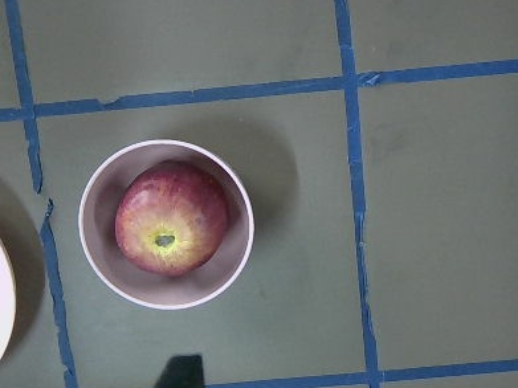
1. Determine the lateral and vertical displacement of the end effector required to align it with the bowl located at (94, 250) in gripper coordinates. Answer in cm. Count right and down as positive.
[-18.7, 4.4]
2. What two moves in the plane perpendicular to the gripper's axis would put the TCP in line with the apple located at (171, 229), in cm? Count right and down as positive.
[-12.7, 2.4]
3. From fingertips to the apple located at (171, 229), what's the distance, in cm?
27.6
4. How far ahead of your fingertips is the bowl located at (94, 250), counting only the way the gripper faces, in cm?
26.3
